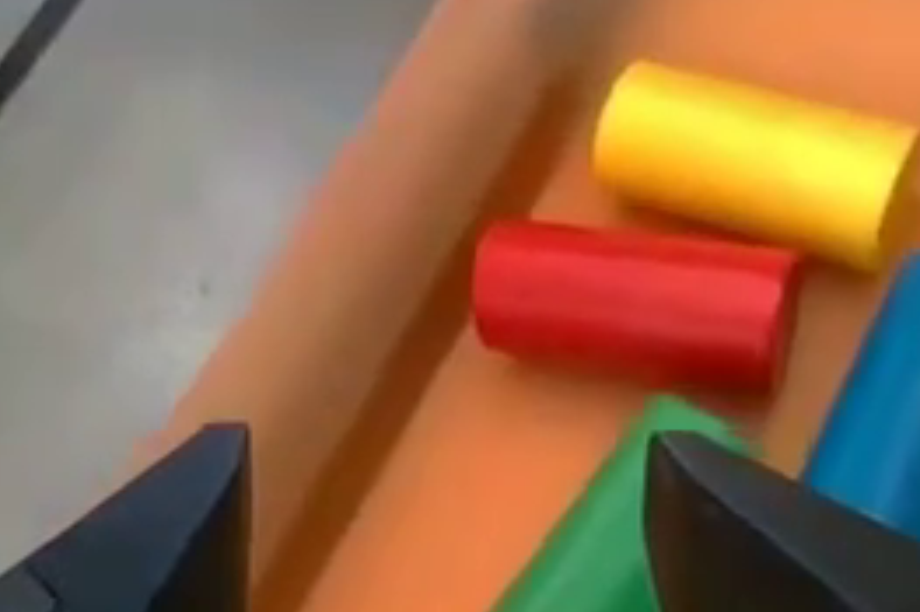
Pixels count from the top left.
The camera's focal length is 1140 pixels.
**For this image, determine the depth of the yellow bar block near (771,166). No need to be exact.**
9 in

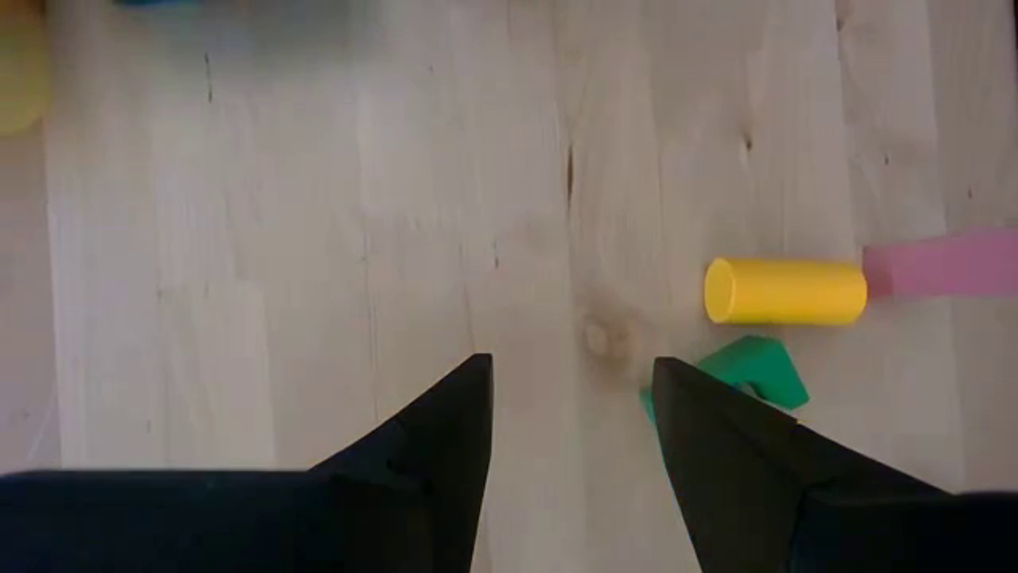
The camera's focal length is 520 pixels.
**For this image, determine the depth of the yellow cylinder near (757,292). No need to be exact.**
8 in

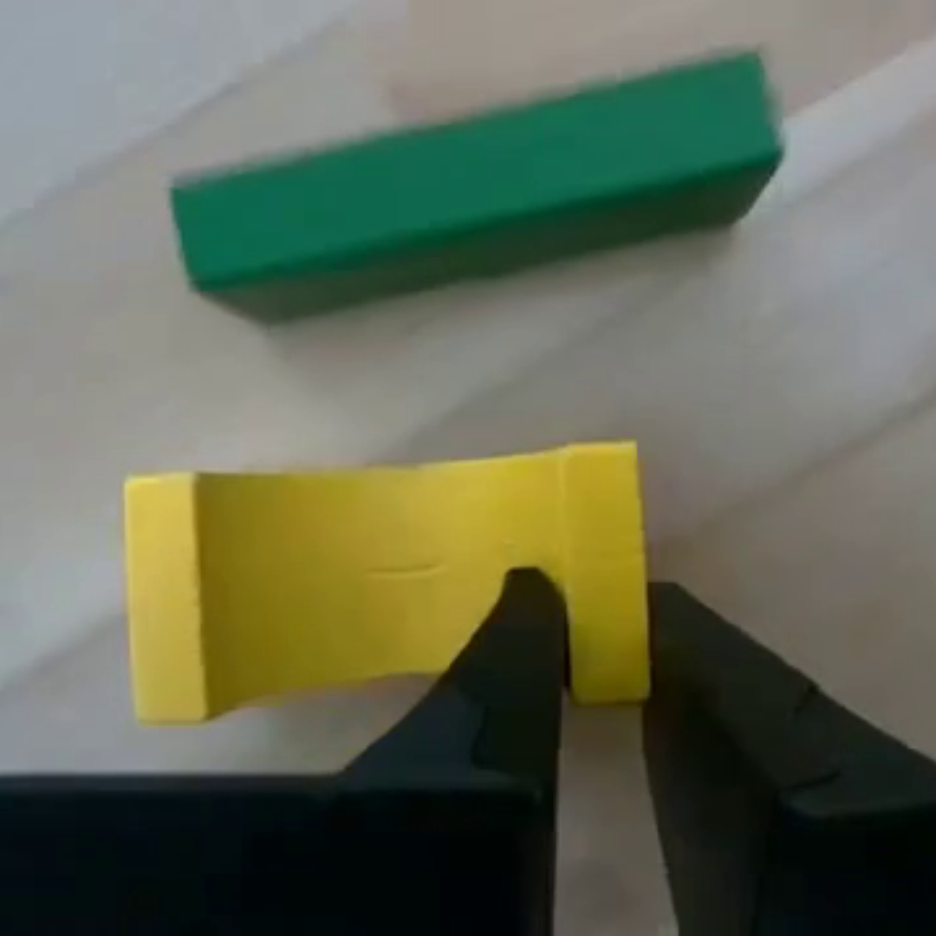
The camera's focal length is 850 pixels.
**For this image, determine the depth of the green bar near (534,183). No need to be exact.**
4 in

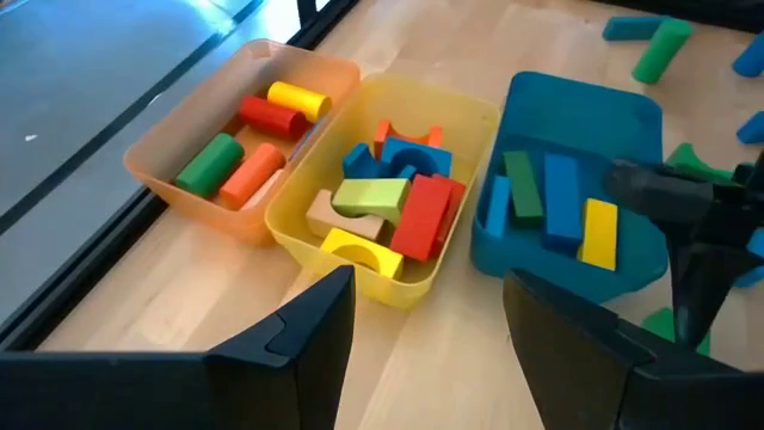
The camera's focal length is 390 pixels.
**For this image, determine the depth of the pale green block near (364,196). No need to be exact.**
12 in

